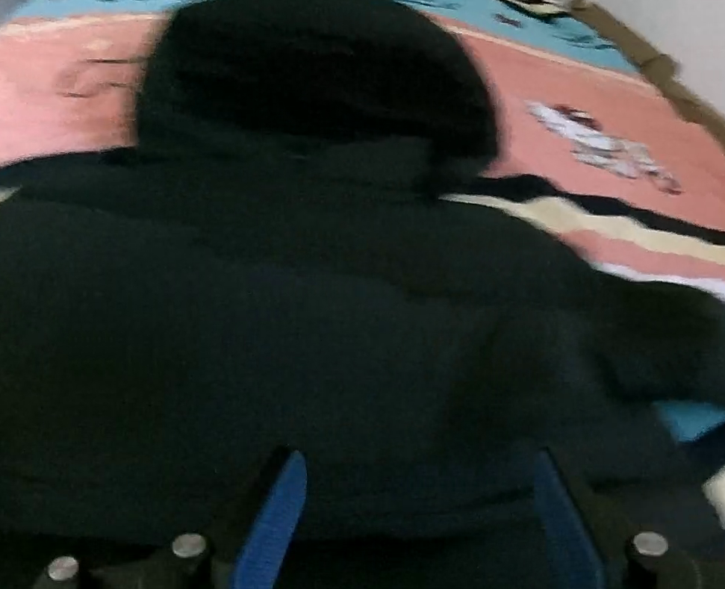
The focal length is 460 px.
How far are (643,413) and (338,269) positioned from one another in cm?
23.9

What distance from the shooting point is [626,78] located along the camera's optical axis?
88.1 cm

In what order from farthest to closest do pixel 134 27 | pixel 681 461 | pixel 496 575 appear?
1. pixel 134 27
2. pixel 681 461
3. pixel 496 575

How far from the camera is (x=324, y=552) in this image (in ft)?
0.577

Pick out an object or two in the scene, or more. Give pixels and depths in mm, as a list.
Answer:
- hood (315,78): 345 mm

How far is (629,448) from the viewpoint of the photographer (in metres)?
0.251

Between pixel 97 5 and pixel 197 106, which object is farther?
pixel 97 5

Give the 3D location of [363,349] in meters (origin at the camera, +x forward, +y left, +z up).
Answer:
(0.251, 0.000, -0.030)

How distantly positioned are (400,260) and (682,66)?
108.8 centimetres

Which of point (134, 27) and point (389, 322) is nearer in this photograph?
point (389, 322)

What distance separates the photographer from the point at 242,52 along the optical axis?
30.5 centimetres

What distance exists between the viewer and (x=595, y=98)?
762 mm

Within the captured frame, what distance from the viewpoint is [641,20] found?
0.948m

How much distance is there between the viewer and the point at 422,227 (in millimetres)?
336

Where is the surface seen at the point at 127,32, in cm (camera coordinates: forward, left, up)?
(56.3, 37.7, 41.1)

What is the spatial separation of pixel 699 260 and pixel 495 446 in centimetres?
46.4

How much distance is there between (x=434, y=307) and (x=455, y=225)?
87mm

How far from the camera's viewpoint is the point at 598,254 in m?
0.423
